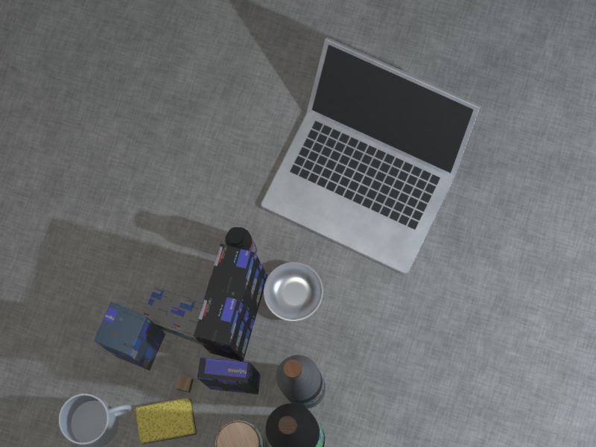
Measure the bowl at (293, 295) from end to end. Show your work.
Actual size ≈ 10.9 cm
Endpoints: (293, 262), (293, 320)
Apparent size = 320 - 262 = 58 px
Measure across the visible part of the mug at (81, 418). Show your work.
Actual size ≈ 11.0 cm
Endpoints: (59, 412), (117, 428)
Apparent size = sqrt((117 - 59)^2 + (428 - 412)^2) = 60 px
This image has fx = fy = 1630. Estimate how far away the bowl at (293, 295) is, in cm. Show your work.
Depth = focal length * actual size / apparent size = 1630 * 10.9 / 58 = 306.3 cm
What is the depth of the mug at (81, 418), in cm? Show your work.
Depth = focal length * actual size / apparent size = 1630 * 11.0 / 60 = 298.8 cm
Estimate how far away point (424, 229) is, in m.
3.05
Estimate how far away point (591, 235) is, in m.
3.04
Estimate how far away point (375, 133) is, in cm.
307.7
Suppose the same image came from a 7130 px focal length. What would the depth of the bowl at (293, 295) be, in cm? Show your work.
Depth = focal length * actual size / apparent size = 7130 * 10.9 / 58 = 1339.9 cm
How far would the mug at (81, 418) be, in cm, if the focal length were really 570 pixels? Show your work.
Depth = focal length * actual size / apparent size = 570 * 11.0 / 60 = 104.5 cm
